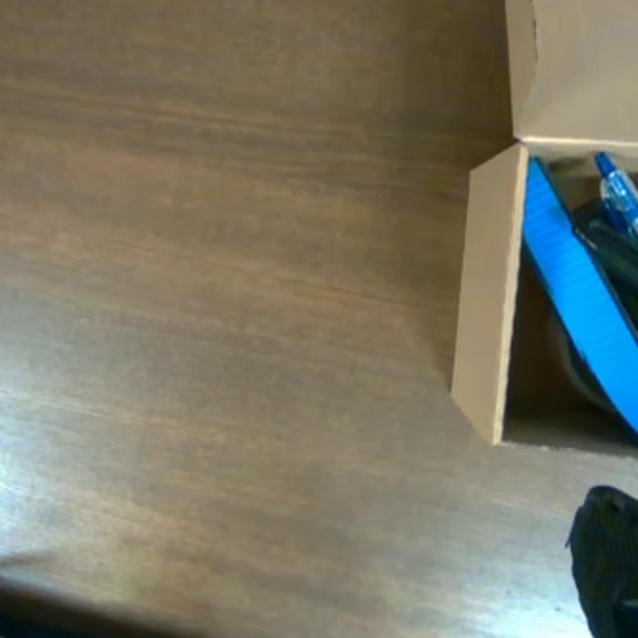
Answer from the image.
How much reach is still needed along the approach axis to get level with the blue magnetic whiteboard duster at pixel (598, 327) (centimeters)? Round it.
Something like 18 centimeters.

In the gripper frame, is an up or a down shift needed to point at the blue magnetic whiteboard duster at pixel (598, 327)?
The gripper should go down.

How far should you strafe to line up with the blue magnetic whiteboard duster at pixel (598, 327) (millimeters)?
I'd say 147 millimeters right.

